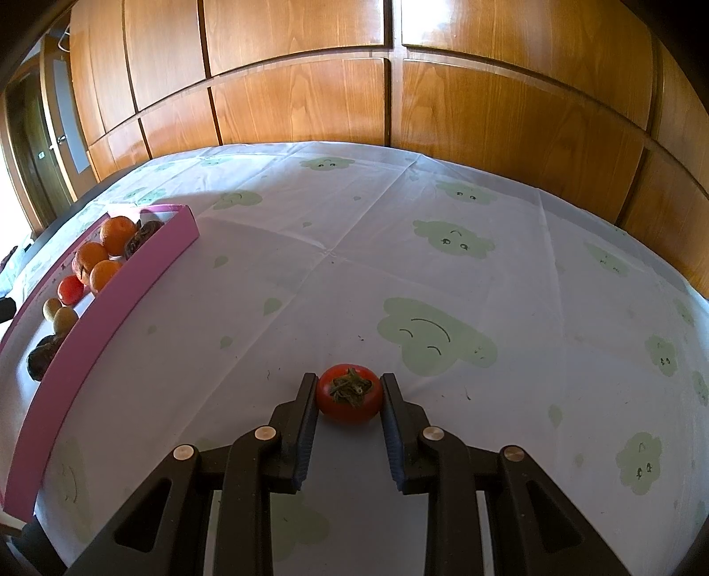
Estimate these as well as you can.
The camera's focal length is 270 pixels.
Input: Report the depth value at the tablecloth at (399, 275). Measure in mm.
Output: Approximately 172 mm.
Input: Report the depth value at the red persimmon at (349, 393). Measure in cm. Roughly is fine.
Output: I'd estimate 10 cm.
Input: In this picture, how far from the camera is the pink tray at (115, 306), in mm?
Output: Depth: 135 mm.
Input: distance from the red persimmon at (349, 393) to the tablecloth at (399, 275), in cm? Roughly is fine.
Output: Looks like 9 cm.
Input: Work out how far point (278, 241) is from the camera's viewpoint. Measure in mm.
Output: Roughly 195 mm from the viewpoint.
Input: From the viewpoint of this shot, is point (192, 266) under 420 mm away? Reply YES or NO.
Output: YES.
